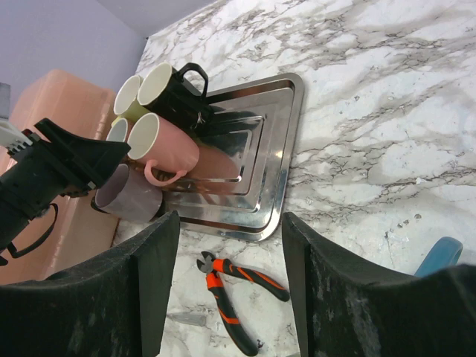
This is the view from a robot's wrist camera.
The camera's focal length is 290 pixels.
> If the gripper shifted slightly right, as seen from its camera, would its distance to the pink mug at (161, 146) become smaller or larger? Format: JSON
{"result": "larger"}
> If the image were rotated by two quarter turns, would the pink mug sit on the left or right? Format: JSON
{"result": "right"}
